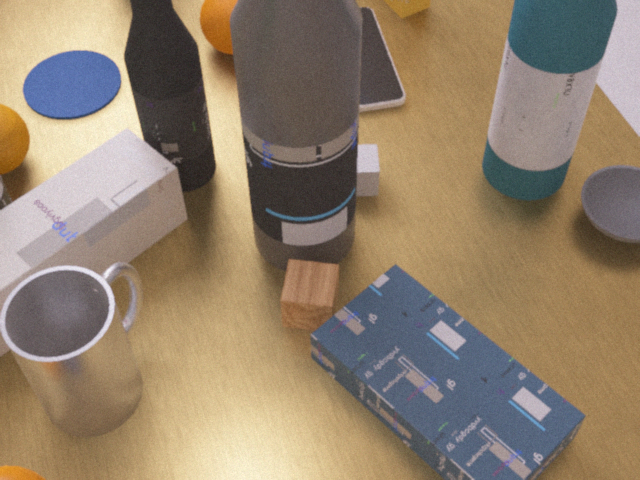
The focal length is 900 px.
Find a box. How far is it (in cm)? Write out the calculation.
Location: (443, 384)
Opposite edges: (342, 309), (543, 470)
Apparent span = √((543 − 342)² + (470 − 309)²) = 258 px
Physical span ≈ 18.6 cm
Distance from the camera = focal length × physical span / apparent span = 900 × 18.6 / 258 = 64.9 cm
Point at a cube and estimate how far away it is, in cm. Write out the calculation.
Location: (309, 294)
Opposite edges: (306, 329), (313, 262)
Apparent span = √((313 − 306)² + (329 − 262)²) = 67 px
Physical span ≈ 5.4 cm
Distance from the camera = focal length × physical span / apparent span = 900 × 5.4 / 67 = 72.5 cm
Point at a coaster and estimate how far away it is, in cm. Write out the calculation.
Location: (72, 84)
Opposite edges: (23, 85), (120, 85)
Apparent span = 120 − 23 = 97 px
Physical span ≈ 9.7 cm
Distance from the camera = focal length × physical span / apparent span = 900 × 9.7 / 97 = 90.0 cm
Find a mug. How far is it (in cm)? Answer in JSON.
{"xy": [65, 325], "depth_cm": 67.1}
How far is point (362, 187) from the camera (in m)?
0.796
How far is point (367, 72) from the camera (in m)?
0.890
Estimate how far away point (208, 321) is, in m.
0.727
